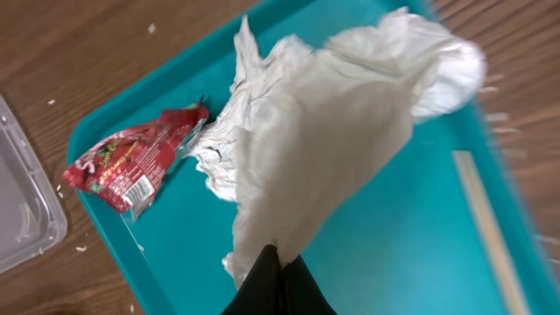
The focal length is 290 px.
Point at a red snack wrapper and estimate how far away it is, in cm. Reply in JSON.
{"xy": [119, 171], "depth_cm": 22.2}
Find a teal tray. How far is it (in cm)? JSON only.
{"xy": [395, 257], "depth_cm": 21.5}
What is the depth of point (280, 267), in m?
0.080
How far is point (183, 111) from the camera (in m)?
0.213
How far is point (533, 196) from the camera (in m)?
0.191
